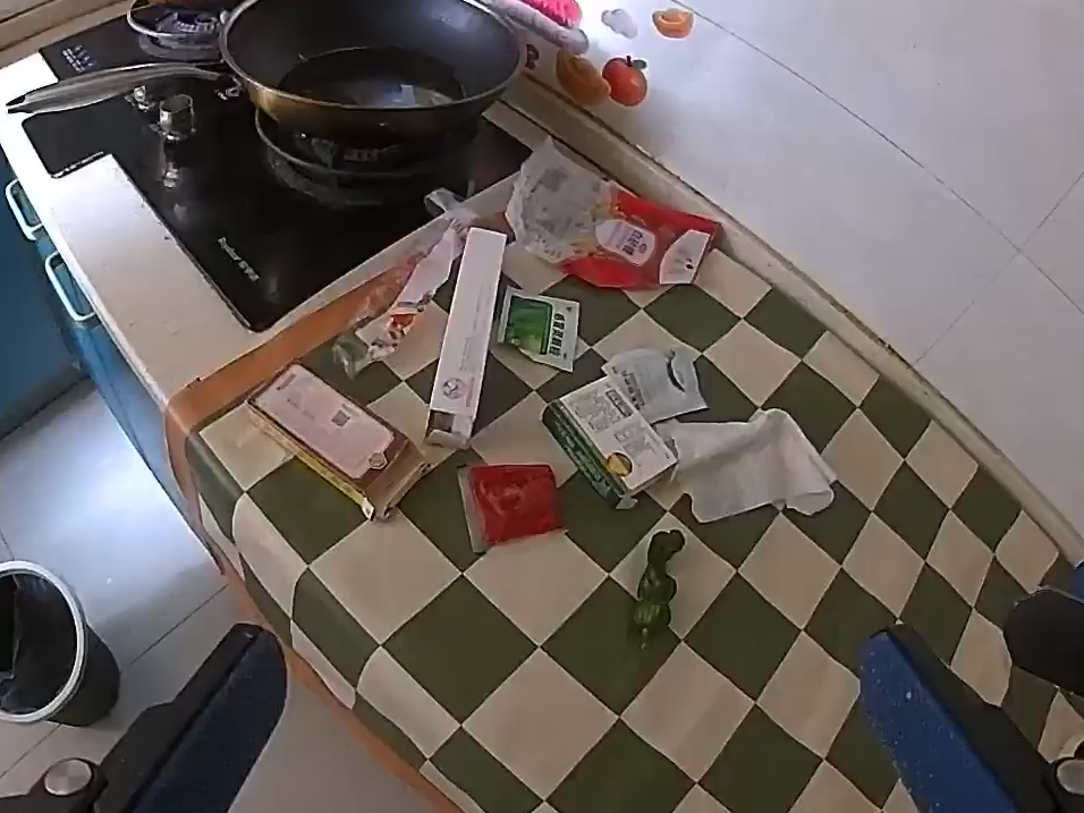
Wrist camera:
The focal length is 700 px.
Sliding the round white-rimmed trash bin at column 33, row 659 over to the cardboard box at column 600, row 429 would move it in the image in this vertical direction: up.
With respect to the cardboard box at column 600, row 429, the round white-rimmed trash bin at column 33, row 659 is positioned to the left in the frame.
Pushing the cardboard box at column 600, row 429 to the round white-rimmed trash bin at column 33, row 659 moves it, in depth from the camera, farther
